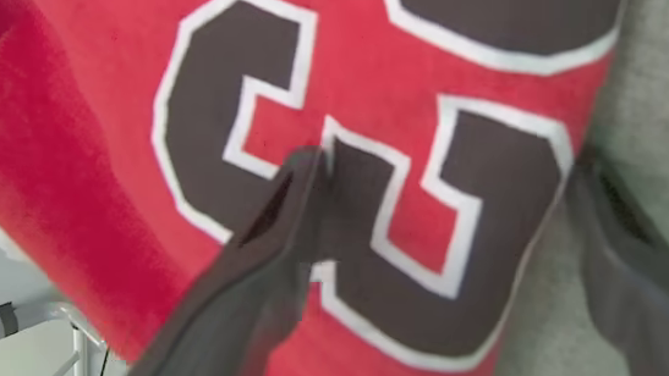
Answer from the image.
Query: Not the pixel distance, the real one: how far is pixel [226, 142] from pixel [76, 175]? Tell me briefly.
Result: The straight-line distance between pixel [226, 142] and pixel [76, 175] is 6.1cm.
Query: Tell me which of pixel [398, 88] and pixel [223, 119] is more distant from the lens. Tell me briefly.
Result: Between pixel [398, 88] and pixel [223, 119], the one lying at greater depth is pixel [223, 119].
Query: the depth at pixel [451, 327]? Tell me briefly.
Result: The depth of pixel [451, 327] is 9.6cm.
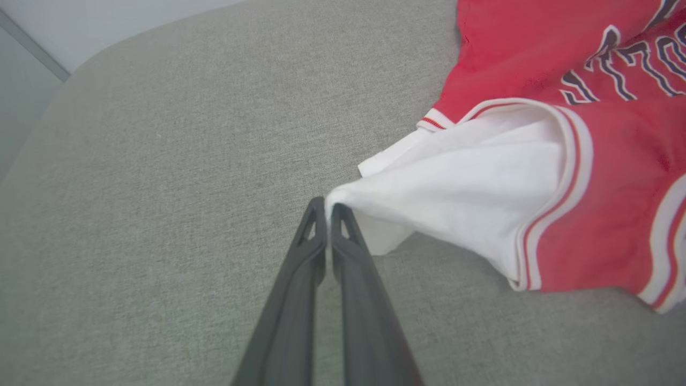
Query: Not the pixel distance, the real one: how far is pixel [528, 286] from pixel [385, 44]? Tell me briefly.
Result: The straight-line distance between pixel [528, 286] and pixel [385, 44] is 21.1cm.
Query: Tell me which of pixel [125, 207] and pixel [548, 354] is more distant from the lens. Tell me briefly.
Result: Between pixel [125, 207] and pixel [548, 354], the one lying at greater depth is pixel [125, 207].
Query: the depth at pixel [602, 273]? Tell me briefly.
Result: The depth of pixel [602, 273] is 12.6cm.
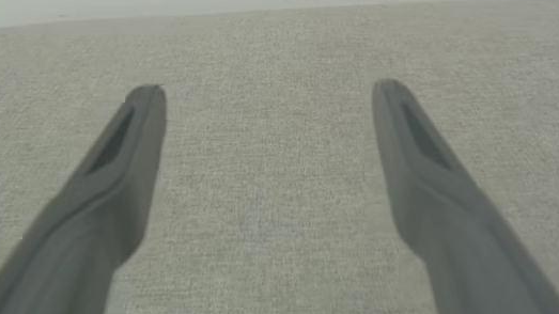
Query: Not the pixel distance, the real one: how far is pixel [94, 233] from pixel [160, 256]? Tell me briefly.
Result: The straight-line distance between pixel [94, 233] and pixel [160, 256] is 17.3cm.
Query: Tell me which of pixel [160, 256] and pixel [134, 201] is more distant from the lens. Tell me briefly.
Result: Between pixel [160, 256] and pixel [134, 201], the one lying at greater depth is pixel [160, 256].
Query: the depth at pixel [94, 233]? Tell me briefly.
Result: The depth of pixel [94, 233] is 7.8cm.
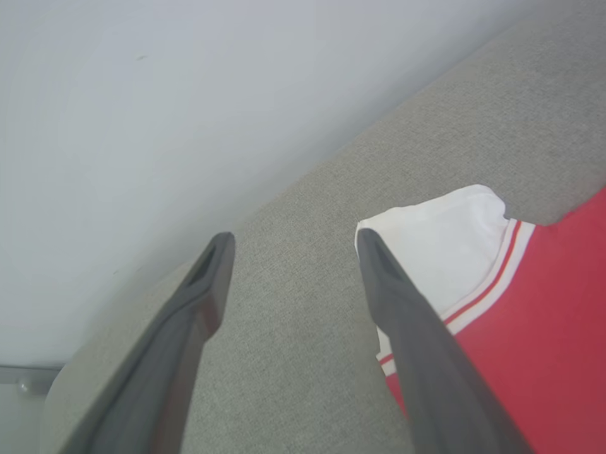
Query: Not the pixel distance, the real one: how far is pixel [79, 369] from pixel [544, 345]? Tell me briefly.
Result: The straight-line distance between pixel [79, 369] and pixel [544, 345] is 45.6cm.
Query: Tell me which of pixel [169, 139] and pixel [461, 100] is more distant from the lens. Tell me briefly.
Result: Between pixel [169, 139] and pixel [461, 100], the one lying at greater depth is pixel [169, 139].
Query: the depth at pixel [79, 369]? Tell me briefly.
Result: The depth of pixel [79, 369] is 35.6cm.
